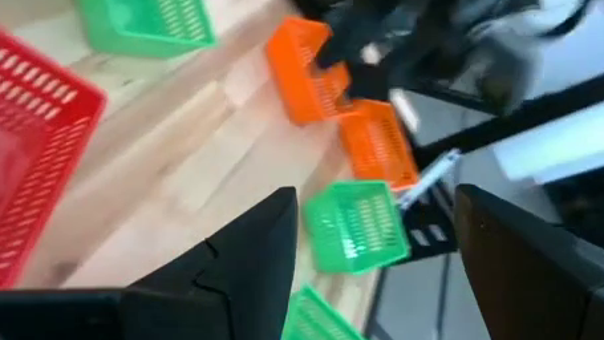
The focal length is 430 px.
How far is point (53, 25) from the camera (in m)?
0.374
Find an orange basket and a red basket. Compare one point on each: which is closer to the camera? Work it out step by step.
Orange basket: pixel (312, 88), depth ≈ 59.9 cm
Red basket: pixel (3, 113), depth ≈ 31.4 cm
Comparison: 31.4 < 59.9
Answer: red basket
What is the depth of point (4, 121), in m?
0.314
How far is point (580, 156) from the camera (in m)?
4.411
